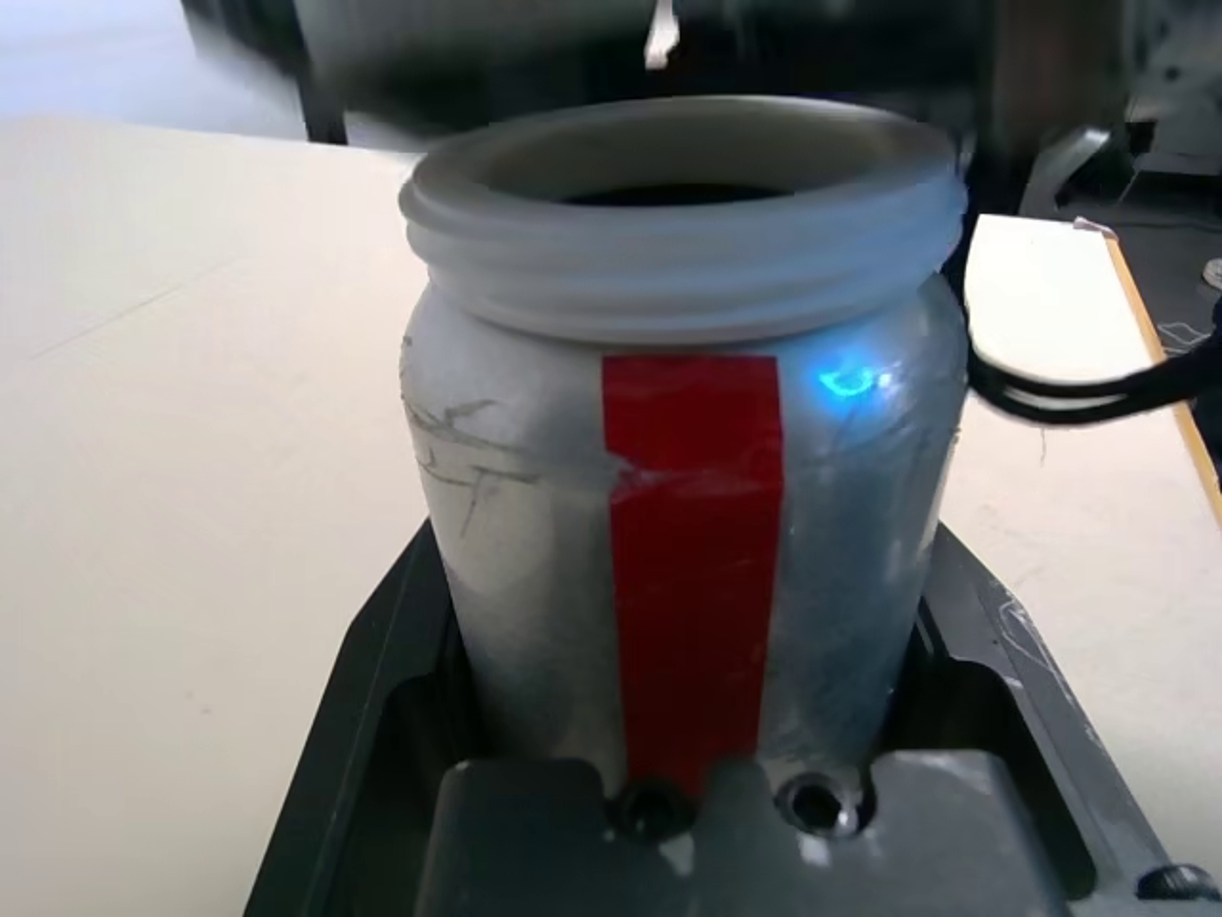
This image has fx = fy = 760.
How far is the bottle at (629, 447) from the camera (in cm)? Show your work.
True size ~ 5.3 cm
Edge pixels: (415, 447), (949, 447)
Size in pixels = 949 - 415 = 534 px
Depth = focal length * true size / size in pixels = 760 * 5.3 / 534 = 7.5 cm
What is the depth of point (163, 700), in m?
0.20
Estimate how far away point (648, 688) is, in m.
0.08
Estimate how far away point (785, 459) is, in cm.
6.5
